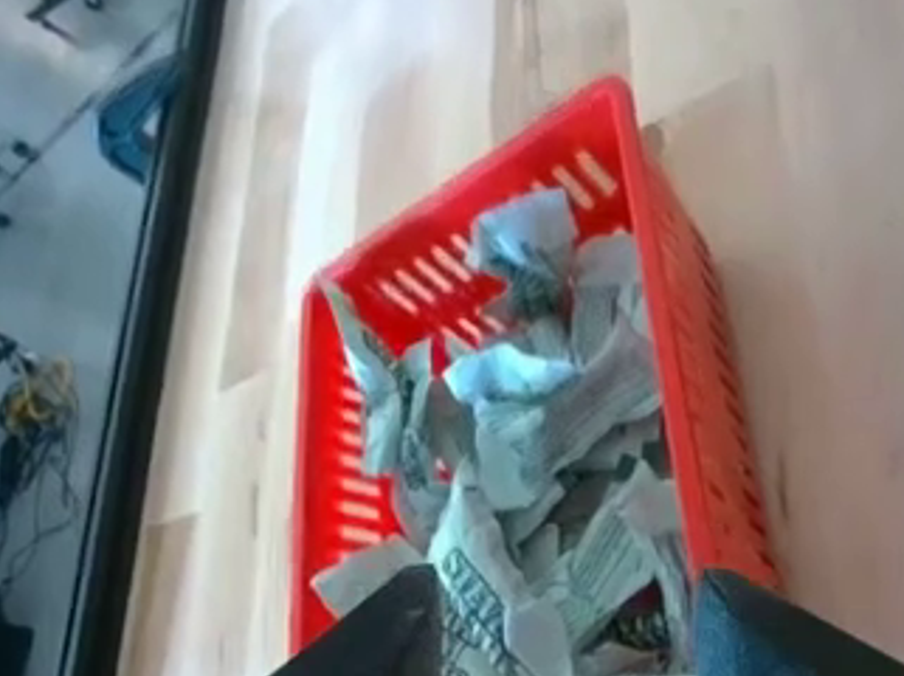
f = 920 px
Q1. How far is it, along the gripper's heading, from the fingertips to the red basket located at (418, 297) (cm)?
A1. 16.4

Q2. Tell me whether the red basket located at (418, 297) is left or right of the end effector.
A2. left

